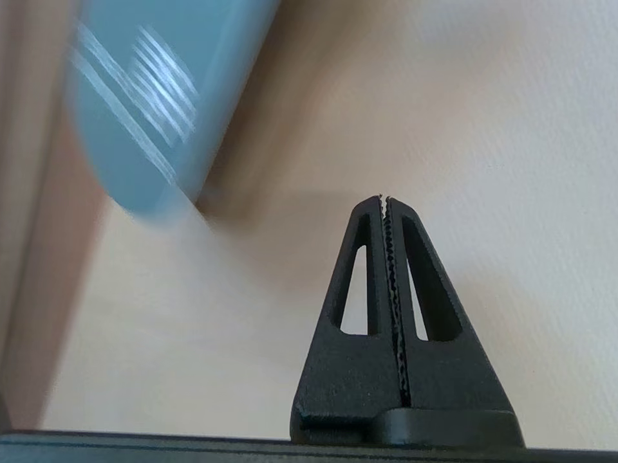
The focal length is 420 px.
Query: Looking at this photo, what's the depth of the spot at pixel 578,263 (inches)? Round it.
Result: Maybe 4 inches.
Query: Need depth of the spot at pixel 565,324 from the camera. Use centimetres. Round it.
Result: The camera is 11 centimetres from the spot at pixel 565,324.
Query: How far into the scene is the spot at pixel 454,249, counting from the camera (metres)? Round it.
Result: Depth: 0.13 metres.
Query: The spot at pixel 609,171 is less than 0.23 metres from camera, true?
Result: yes
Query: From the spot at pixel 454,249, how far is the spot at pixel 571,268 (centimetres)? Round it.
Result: The distance is about 3 centimetres.
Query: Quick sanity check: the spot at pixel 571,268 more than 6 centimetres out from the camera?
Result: yes
